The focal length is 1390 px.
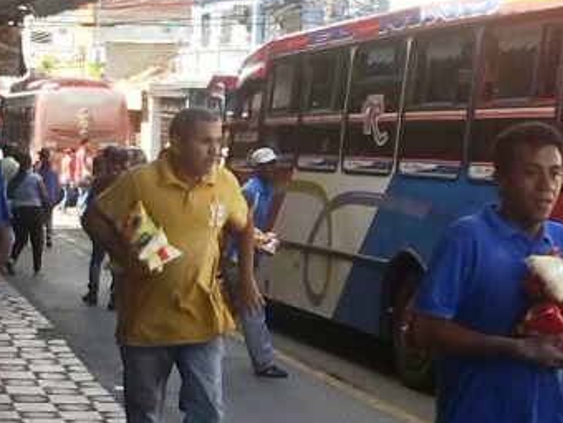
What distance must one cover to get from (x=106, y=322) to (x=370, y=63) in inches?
143

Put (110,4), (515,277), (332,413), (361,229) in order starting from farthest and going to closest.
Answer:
(110,4), (361,229), (332,413), (515,277)

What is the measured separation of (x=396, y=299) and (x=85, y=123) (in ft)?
86.4

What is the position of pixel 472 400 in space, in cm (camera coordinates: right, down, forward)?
(55, 54, 396)

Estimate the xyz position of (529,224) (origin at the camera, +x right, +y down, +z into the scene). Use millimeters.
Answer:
(718, 39, 4032)

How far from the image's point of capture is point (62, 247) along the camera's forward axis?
22674 mm

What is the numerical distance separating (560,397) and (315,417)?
492 centimetres

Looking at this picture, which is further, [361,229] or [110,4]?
[110,4]

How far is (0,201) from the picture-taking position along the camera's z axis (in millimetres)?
5917

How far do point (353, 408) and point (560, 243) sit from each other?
5.21 m

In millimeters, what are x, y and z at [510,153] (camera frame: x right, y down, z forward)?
(668, -169, 4057)

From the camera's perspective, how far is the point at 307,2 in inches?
1547

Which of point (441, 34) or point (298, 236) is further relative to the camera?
point (298, 236)

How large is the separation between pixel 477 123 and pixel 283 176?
152 inches

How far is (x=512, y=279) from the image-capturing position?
3939 millimetres

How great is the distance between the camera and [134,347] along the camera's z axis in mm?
6010

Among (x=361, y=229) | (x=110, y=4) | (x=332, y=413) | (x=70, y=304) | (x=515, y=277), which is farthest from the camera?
(x=110, y=4)

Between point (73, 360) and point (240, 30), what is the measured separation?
106ft

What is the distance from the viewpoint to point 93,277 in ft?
48.4

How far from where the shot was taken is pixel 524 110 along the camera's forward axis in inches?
368

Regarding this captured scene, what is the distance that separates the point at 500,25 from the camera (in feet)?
31.9

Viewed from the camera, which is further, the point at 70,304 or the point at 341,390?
the point at 70,304

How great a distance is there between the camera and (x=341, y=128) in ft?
40.2
